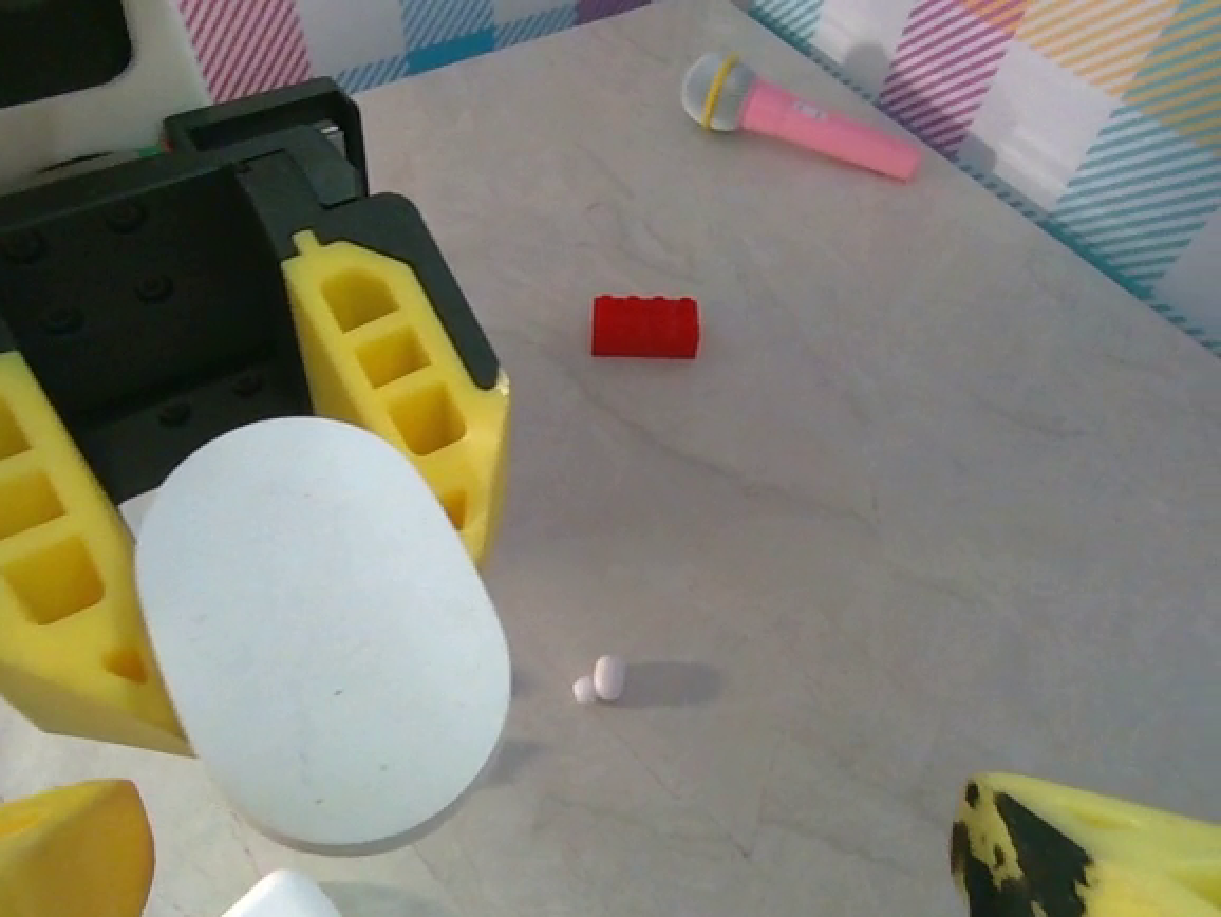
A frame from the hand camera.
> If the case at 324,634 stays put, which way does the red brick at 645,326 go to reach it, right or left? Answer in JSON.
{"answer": "left"}
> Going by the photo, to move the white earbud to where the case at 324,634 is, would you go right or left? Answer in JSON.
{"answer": "left"}
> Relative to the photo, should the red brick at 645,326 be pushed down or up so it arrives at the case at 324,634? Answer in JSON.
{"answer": "down"}
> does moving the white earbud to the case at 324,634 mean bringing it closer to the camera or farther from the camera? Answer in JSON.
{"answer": "closer"}
